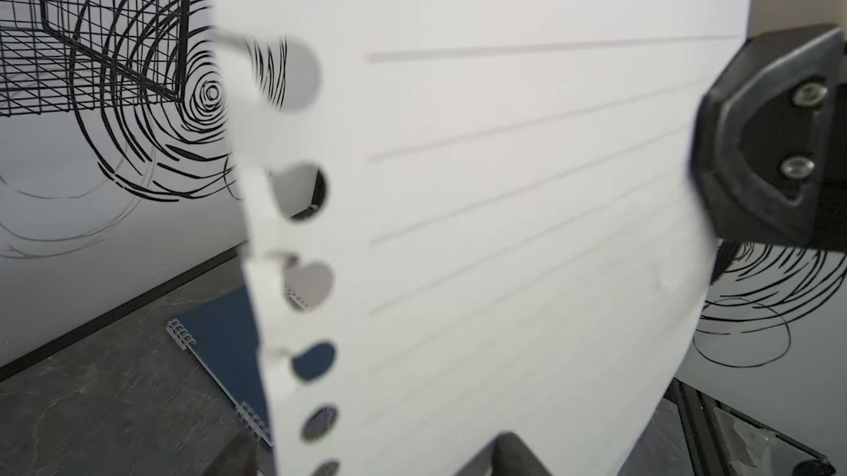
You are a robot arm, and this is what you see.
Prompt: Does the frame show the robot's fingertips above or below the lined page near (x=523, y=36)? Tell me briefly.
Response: The robot's fingertips appear below the lined page near (x=523, y=36) in the frame.

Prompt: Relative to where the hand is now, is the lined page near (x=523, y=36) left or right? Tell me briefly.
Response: To reach the lined page near (x=523, y=36), the hand has to go right.

